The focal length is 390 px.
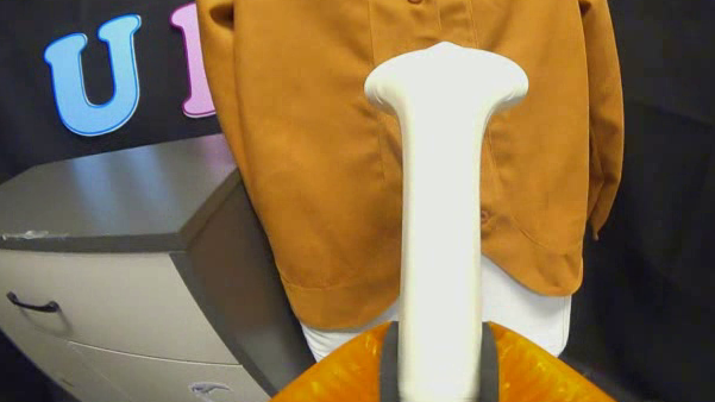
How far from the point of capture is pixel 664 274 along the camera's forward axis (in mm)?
658

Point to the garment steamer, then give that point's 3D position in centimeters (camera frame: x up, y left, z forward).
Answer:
(440, 214), at (-0.6, -3.0, 14.0)

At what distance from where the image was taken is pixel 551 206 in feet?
1.288

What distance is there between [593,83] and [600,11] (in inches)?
4.03

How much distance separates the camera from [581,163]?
14.95 inches

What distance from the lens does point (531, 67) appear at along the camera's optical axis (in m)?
0.350

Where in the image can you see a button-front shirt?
(347, 1)

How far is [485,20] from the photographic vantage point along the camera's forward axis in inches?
13.21

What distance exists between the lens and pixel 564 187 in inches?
15.24

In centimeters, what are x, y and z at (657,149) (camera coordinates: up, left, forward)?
(11.1, -62.2, 63.4)

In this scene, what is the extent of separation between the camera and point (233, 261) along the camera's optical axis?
1.127ft

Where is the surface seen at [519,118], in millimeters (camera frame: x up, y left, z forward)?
(97, -165, 367)

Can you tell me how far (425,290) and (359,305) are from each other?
317 mm

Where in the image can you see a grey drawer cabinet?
(113, 275)

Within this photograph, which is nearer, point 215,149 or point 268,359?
point 268,359

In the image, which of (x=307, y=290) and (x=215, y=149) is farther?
(x=215, y=149)

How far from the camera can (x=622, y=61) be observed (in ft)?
2.203

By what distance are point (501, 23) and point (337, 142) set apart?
0.218 m

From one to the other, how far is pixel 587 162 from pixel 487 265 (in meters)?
0.177

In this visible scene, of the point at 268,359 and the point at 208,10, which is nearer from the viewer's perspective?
the point at 208,10
